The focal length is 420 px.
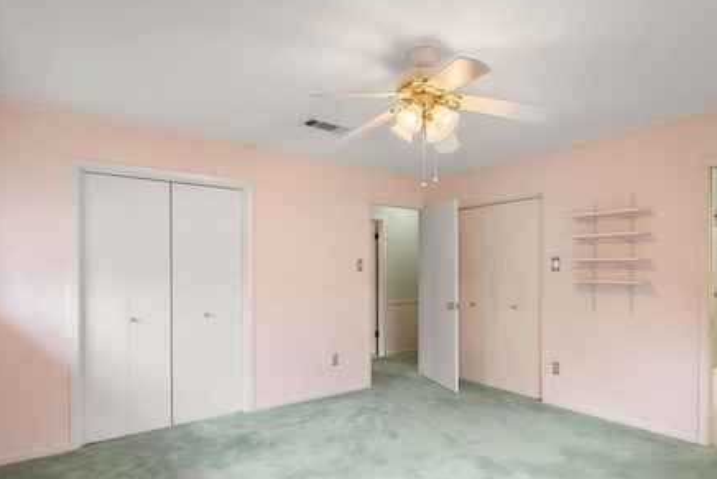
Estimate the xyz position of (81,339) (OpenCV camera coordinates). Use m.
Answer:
(-1.97, 0.74, 3.10)

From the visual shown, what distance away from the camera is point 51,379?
9.69ft

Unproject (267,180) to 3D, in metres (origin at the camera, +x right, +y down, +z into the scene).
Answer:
(-0.81, -0.51, 3.98)

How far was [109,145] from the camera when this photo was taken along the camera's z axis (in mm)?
3311

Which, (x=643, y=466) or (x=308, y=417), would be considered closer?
(x=643, y=466)

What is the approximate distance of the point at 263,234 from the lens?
12.9 ft

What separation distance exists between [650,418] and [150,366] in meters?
3.96

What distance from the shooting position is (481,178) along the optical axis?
4.56 m

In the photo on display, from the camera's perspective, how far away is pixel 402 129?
2.26 m

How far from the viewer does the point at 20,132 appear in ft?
9.91

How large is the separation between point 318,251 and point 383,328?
96.7 inches

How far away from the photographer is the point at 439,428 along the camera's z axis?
3.13m

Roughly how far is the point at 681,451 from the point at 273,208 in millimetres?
3733

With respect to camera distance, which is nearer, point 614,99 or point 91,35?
point 91,35

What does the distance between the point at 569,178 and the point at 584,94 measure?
120 centimetres

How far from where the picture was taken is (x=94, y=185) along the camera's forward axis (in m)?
3.30

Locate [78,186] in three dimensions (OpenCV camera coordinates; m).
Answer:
(-1.96, -0.35, 3.17)

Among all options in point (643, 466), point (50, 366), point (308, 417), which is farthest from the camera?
point (308, 417)

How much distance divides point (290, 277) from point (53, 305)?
178cm

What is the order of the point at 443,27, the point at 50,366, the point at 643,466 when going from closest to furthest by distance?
the point at 443,27 → the point at 643,466 → the point at 50,366

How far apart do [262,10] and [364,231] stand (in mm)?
2775

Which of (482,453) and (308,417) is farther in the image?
(308,417)

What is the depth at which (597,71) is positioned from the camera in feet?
7.77
